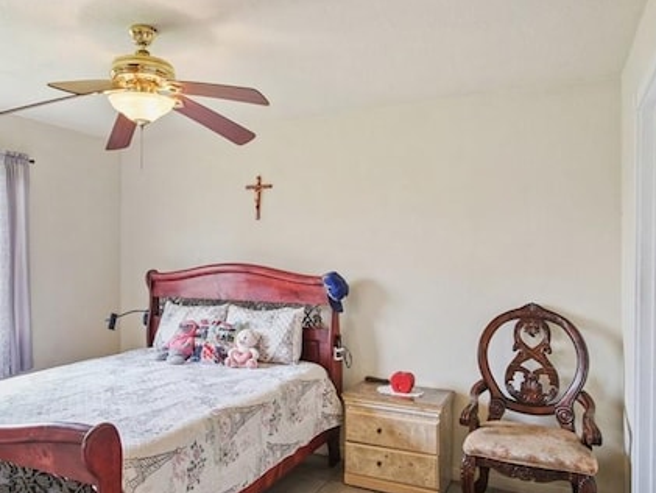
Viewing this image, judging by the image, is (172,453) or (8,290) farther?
(8,290)

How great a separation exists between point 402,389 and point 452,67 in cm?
194

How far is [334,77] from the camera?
320 centimetres

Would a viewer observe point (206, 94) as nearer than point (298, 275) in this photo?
Yes

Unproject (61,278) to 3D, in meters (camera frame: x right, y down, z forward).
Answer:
(-2.22, 0.27, 4.21)

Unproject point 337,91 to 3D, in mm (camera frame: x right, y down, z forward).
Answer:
(50, -995, 3470)

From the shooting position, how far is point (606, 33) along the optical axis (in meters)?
2.70

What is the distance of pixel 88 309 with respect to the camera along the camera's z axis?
4450 mm

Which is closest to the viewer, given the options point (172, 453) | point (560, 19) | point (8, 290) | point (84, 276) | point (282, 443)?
point (172, 453)

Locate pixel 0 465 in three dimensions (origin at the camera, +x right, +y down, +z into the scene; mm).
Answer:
(-1277, 857, 1939)

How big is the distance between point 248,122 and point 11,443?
2889 millimetres

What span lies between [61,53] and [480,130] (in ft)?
8.43

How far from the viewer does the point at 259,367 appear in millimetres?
3518

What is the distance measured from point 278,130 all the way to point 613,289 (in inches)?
97.8

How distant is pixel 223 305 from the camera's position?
13.3ft

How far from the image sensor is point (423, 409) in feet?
10.6

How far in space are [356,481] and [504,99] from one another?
260 cm

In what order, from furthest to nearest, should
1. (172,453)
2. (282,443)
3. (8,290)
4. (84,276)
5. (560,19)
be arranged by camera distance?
(84,276) → (8,290) → (282,443) → (560,19) → (172,453)

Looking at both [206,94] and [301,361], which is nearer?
[206,94]

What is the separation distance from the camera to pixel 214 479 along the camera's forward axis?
2.34 metres

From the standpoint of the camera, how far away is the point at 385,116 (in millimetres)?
3850

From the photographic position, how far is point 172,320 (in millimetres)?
4035

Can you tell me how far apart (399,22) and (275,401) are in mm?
2032
